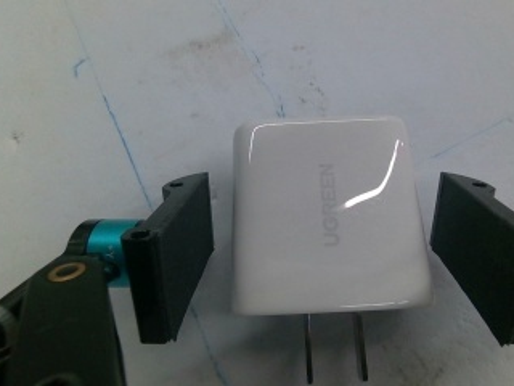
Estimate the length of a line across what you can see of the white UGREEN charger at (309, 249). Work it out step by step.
Physical size ≈ 4.4 cm
Endpoints: (233, 252), (424, 246)
Apparent size = √((424 − 233)² + (252 − 246)²) = 191 px
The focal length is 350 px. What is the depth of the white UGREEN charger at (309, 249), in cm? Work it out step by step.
Depth = focal length × physical size / apparent size = 350 × 4.4 / 191 = 8.1 cm
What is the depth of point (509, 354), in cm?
9.8
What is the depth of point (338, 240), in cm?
8.2
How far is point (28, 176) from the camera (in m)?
0.115
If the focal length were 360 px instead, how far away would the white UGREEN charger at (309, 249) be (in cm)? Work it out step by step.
Depth = focal length × physical size / apparent size = 360 × 4.4 / 191 = 8.3 cm
